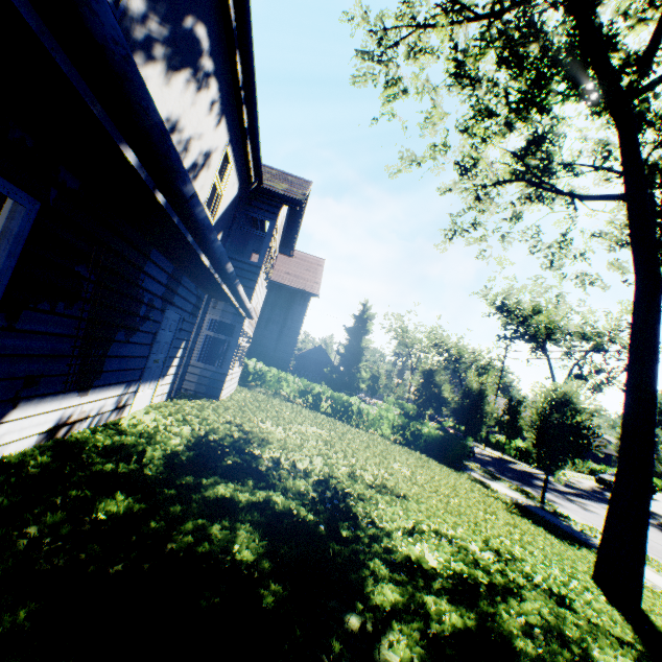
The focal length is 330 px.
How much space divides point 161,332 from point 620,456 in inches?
426

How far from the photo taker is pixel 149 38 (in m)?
3.75

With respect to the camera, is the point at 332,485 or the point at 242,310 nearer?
the point at 332,485

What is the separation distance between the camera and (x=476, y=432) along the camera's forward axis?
22.9 meters

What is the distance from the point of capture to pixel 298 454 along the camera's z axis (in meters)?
7.93

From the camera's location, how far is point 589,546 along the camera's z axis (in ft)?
37.9

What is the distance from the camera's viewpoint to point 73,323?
13.0 ft

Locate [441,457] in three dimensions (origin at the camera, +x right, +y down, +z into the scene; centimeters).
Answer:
(672, 773, 2037)

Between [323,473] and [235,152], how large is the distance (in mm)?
7729

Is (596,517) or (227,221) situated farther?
(596,517)

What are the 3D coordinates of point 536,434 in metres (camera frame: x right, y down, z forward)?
(10.78, 5.44, 17.52)

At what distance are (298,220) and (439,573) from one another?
1280cm

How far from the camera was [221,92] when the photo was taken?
6.20 meters

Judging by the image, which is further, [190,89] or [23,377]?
[190,89]

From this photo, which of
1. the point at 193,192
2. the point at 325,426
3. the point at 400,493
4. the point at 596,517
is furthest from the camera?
the point at 596,517

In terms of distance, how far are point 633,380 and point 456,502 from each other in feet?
18.0

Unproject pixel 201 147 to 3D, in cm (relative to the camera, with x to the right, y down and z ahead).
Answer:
(-234, -331, 602)

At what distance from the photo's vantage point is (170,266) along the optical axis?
6.31m

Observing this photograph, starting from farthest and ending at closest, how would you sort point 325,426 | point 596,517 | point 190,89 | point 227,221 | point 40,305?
point 596,517 → point 325,426 → point 227,221 → point 190,89 → point 40,305

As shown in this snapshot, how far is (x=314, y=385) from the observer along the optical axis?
64.1 ft

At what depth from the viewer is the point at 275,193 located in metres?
10.1

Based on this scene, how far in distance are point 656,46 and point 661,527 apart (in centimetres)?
2502

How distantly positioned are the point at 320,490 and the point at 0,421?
462 centimetres
